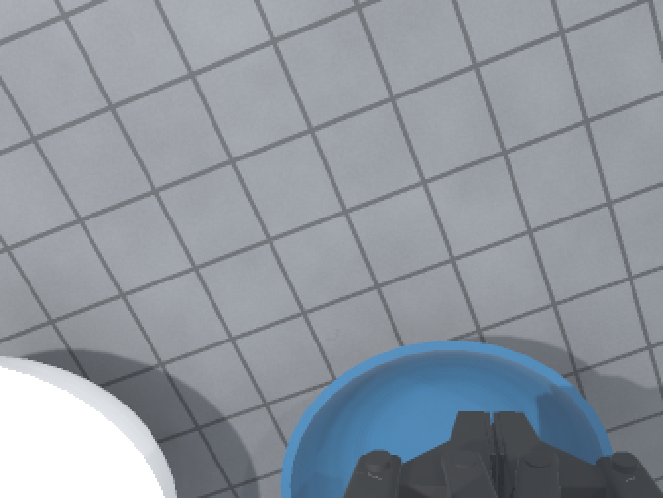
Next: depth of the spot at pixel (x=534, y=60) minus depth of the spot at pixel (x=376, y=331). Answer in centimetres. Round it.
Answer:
-3 centimeters
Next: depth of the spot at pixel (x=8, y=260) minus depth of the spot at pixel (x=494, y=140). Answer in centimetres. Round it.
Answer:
4 centimeters
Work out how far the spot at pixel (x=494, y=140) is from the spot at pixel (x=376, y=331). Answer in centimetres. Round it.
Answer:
7 centimeters
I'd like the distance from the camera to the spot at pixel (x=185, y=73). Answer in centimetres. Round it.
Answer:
17 centimeters
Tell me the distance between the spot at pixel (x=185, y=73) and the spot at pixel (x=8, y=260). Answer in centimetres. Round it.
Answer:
8 centimeters
